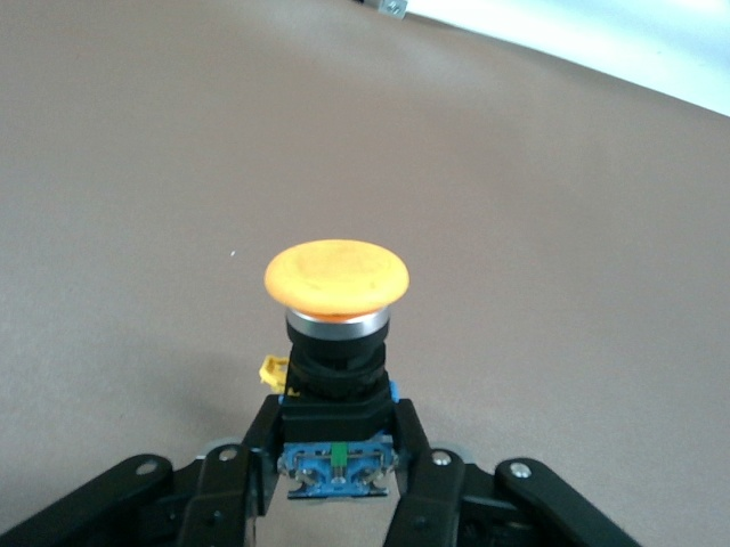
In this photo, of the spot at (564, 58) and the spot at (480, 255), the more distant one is the spot at (564, 58).
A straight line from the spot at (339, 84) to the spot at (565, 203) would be 7.6 in long.
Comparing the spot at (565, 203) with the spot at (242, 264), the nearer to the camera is the spot at (242, 264).
